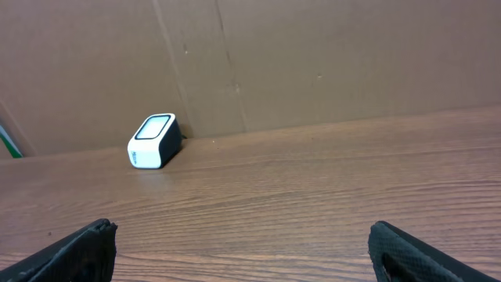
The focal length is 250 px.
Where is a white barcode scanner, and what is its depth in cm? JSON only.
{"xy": [153, 146], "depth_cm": 55.2}
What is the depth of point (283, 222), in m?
0.349
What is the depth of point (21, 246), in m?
0.417
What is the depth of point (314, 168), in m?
0.454
